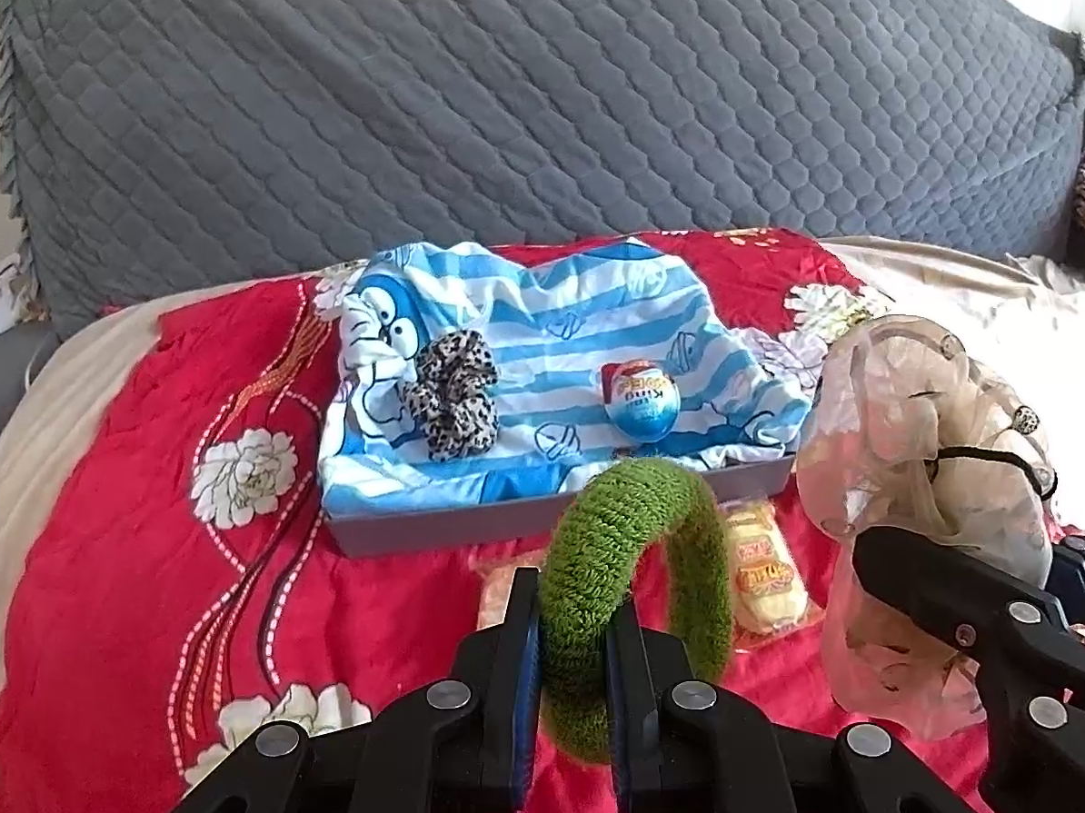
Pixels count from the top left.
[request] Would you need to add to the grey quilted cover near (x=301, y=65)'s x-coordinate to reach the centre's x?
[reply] yes
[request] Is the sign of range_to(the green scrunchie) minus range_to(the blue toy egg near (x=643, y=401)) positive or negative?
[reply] negative
